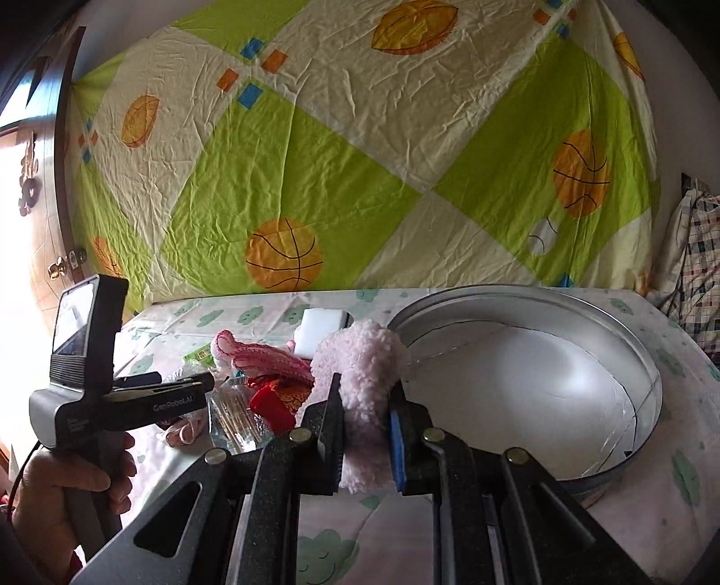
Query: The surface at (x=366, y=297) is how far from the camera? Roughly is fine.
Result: The surface at (x=366, y=297) appears at a camera distance of 47 cm.
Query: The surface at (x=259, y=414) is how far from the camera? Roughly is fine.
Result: The surface at (x=259, y=414) appears at a camera distance of 19 cm.
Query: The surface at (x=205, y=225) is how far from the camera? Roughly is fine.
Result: The surface at (x=205, y=225) appears at a camera distance of 44 cm.
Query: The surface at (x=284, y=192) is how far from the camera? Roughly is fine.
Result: The surface at (x=284, y=192) appears at a camera distance of 40 cm.
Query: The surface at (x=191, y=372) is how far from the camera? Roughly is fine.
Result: The surface at (x=191, y=372) appears at a camera distance of 24 cm.
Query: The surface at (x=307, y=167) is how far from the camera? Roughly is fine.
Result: The surface at (x=307, y=167) appears at a camera distance of 38 cm.
